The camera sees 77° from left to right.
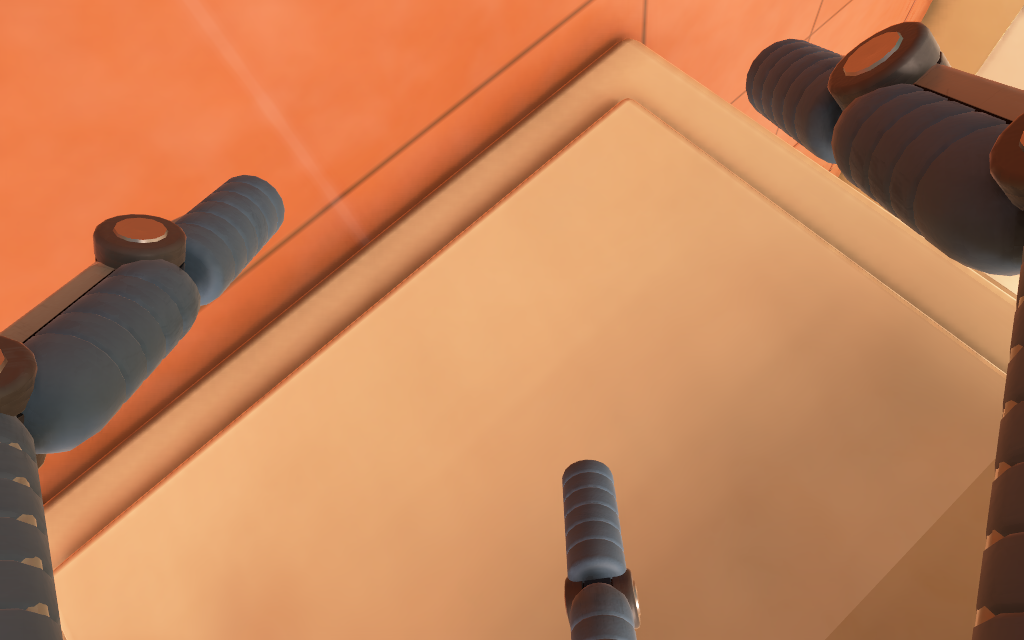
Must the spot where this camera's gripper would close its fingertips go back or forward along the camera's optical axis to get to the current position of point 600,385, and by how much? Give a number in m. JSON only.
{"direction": "forward", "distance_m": 0.234}

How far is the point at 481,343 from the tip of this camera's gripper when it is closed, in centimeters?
25.9

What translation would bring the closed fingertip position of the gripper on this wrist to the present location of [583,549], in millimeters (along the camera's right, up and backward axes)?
(13, -72, -5)

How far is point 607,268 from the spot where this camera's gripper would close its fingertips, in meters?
0.271

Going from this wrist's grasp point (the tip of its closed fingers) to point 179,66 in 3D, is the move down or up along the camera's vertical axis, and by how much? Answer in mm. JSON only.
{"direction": "up", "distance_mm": 111}

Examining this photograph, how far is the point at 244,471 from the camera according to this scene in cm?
41.4

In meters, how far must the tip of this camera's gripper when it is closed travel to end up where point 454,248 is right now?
0.294

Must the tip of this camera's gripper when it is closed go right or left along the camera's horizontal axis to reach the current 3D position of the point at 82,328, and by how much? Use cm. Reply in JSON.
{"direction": "left", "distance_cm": 7.0}

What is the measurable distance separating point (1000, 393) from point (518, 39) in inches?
14.69

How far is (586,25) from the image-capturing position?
1.631 ft

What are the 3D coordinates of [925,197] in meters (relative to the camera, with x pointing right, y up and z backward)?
(0.049, 0.015, -0.077)

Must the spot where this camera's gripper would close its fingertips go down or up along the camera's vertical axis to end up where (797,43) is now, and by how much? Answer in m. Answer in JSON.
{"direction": "up", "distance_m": 0.044}

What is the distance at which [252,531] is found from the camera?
39.8 cm

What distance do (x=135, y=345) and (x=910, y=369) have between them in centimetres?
40.1

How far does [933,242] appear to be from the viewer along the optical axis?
7.9 centimetres

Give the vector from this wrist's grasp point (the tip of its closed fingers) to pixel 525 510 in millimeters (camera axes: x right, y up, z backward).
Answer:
(2, -122, -212)

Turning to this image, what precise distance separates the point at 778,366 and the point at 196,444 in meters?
0.387

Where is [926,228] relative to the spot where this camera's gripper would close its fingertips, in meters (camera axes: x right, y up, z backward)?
(0.044, 0.000, 0.089)

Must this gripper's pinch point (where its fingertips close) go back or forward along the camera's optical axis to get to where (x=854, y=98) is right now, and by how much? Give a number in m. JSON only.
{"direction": "back", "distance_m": 0.068}

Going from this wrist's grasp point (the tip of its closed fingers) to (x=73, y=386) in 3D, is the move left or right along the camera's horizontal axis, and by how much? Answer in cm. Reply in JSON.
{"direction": "left", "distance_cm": 6.7}
